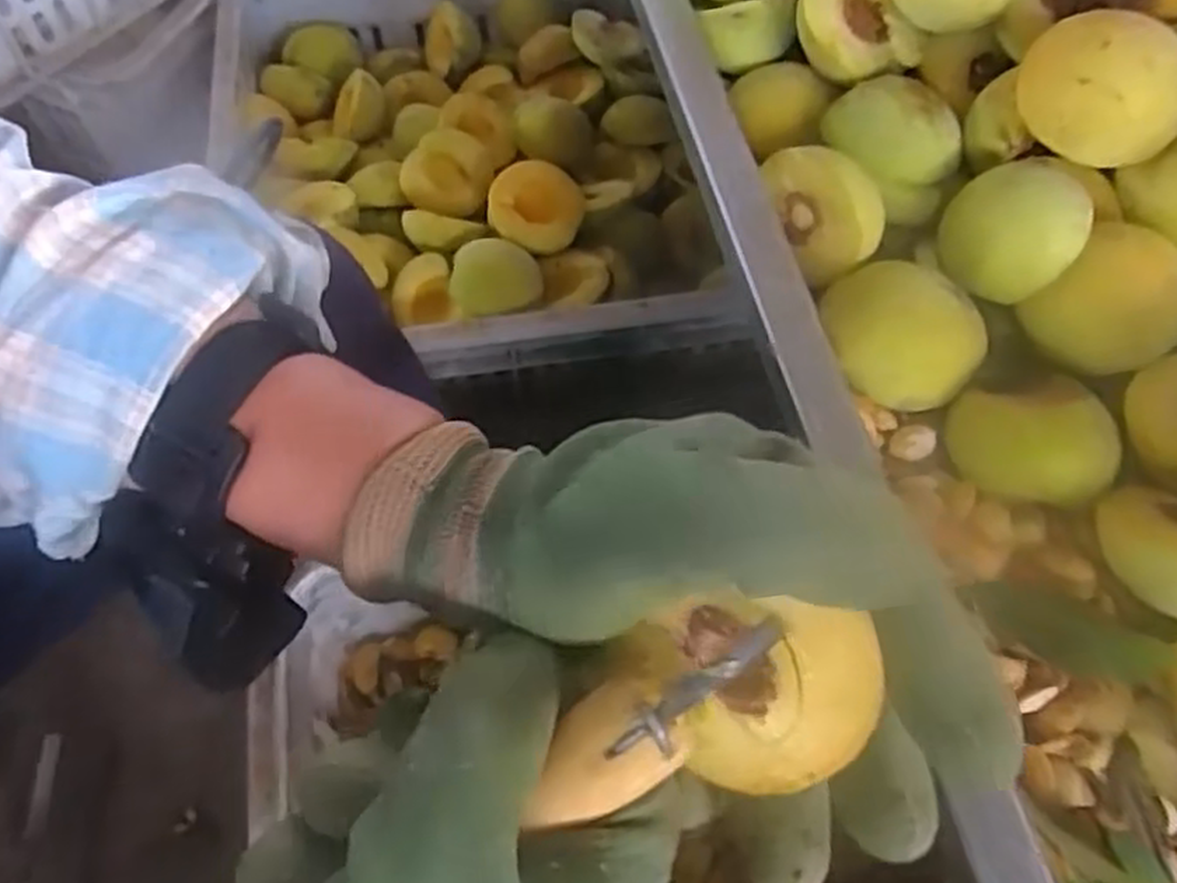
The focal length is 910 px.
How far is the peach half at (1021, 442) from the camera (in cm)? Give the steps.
Edges: (943, 442), (1122, 442)
Actual size ≈ 6.4 cm
Size in the image = 1122 − 943 = 179 px
Distance = focal length × actual size ÷ size in the image = 910 × 6.4 ÷ 179 = 32.5 cm
